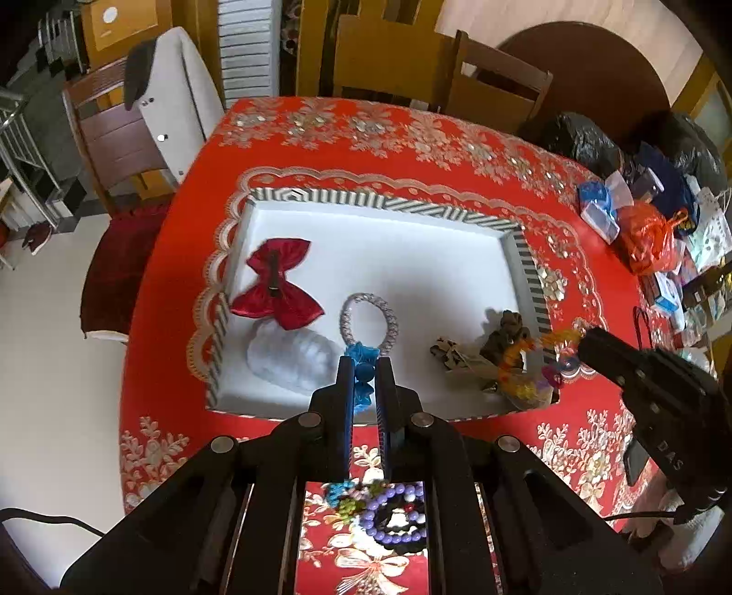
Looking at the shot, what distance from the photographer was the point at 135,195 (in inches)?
44.03

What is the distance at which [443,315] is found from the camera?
27.9 centimetres

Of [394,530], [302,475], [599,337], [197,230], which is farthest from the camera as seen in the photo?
[197,230]

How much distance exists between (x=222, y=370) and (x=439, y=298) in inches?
8.63

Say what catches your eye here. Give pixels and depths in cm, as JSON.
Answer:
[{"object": "tray", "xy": [458, 220], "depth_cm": 31.4}]

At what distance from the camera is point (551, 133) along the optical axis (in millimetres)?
654

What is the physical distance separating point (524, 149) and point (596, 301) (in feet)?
1.235

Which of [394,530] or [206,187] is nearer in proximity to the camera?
[394,530]

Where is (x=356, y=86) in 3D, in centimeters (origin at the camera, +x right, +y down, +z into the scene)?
(-2.1, -69.1, 72.5)

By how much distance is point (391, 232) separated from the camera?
0.310 m

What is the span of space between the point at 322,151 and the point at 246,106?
0.219 meters

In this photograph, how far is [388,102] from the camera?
0.783 metres

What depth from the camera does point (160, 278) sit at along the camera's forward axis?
9.72 inches

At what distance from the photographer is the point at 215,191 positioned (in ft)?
1.000

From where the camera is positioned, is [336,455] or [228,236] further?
[228,236]

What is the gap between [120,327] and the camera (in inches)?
19.06

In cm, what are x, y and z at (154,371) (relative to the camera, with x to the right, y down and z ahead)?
(-19.8, 6.9, 20.9)

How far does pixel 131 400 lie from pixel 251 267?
0.611 ft
